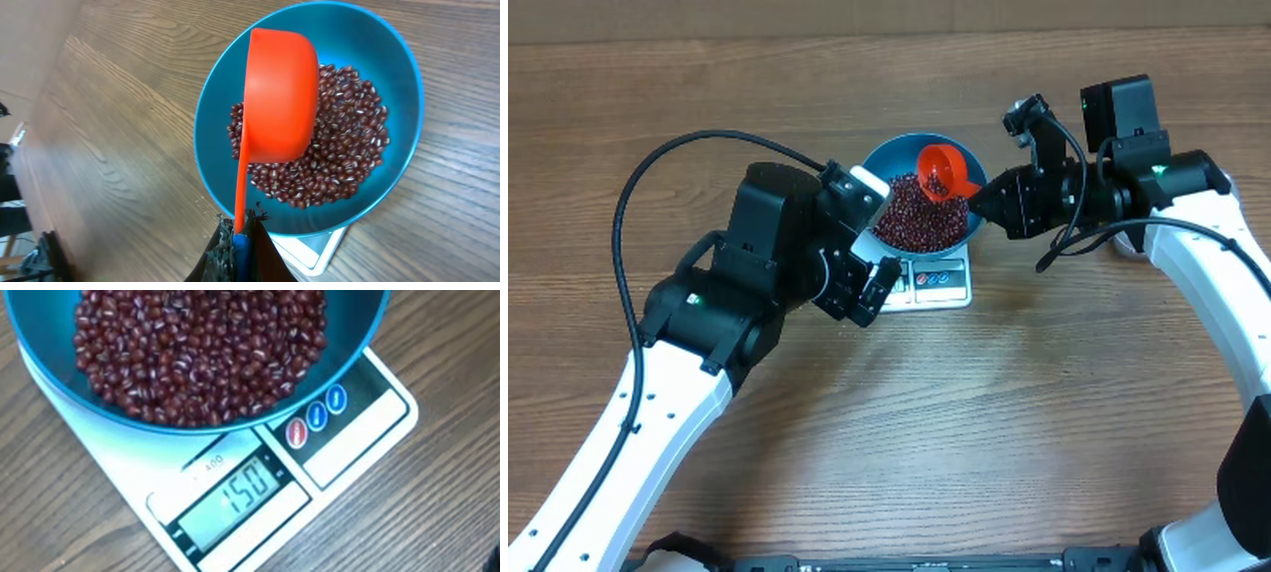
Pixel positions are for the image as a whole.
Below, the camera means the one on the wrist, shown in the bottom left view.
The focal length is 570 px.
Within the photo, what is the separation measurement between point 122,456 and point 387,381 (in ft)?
0.48

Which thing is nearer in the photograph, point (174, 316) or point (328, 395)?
point (174, 316)

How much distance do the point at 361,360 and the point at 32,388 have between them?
0.619ft

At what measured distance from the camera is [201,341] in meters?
0.27

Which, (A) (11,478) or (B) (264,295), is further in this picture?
(A) (11,478)

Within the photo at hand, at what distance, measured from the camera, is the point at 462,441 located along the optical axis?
32.3 centimetres

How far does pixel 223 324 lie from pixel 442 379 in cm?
13.7

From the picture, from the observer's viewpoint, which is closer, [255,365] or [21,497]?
[255,365]

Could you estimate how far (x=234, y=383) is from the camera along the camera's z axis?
0.27 meters

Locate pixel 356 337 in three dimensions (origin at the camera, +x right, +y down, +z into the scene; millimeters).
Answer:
(45, -40, 239)

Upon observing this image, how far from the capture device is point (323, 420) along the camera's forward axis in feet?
1.00

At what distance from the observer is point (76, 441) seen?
31.7 cm

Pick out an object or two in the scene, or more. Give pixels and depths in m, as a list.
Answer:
- display [237, 496]: 0.296 m
- scale [358, 431]: 0.306 m

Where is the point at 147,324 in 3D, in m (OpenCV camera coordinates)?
(-0.052, -0.054, 0.278)

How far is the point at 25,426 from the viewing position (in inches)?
12.52

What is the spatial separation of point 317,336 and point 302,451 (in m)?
0.06

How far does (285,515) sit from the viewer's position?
29.6 cm

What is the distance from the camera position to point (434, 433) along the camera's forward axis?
1.061 ft
